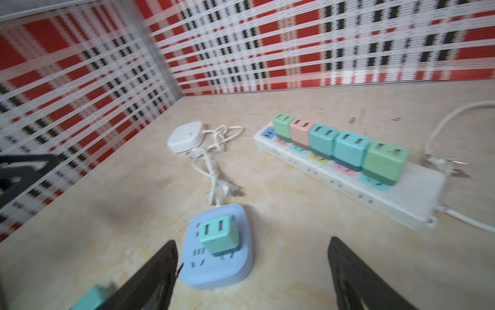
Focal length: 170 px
<question>Can the hand, opened 1.8 centimetres, get around the teal plug located at (323, 133)?</question>
<answer>no</answer>
<question>How much distance separates the camera from the long white power strip located at (408, 201)?</question>
<answer>about 21.1 centimetres</answer>
<question>So how far away from us is the teal plug located at (323, 133) in this picture?</question>
<answer>about 26.9 centimetres</answer>
